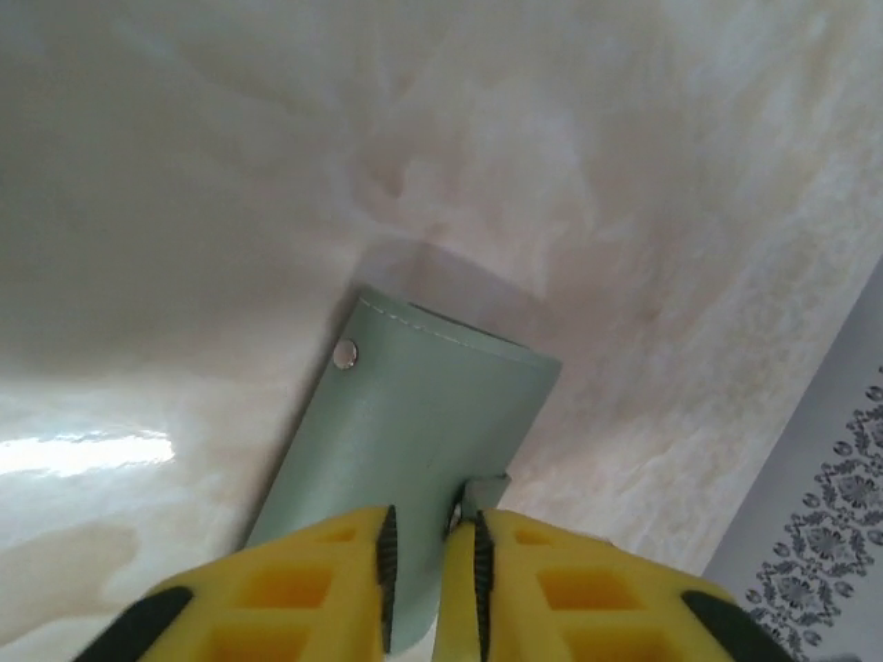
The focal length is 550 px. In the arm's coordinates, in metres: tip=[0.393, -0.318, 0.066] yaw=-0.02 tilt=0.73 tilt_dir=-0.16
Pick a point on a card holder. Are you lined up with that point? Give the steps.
Card holder: at (415, 415)
Spot straight below the gripper: (312, 415)
Gap right in the image: about 0.022 m
Gap up in the image: about -0.006 m
Image right, in the arm's axes = (cos(yaw), sin(yaw)) = (cos(-0.02), sin(-0.02)) = (1.000, -0.020)
Image up, in the arm's axes = (-sin(yaw), cos(yaw)) = (0.020, 1.000)
Move = gap right * image right + gap up * image up = 0.022 * (1.000, -0.020) + (-0.006) * (0.020, 1.000) = (0.022, -0.006) m
Goal = tip + move = (0.393, -0.318) + (0.022, -0.006) = (0.415, -0.324) m
Length of the move = sqrt(0.022^2 + (-0.006)^2) = 0.023 m
Lined up (within 0.02 m)? 0.023 >= 0.02, so no
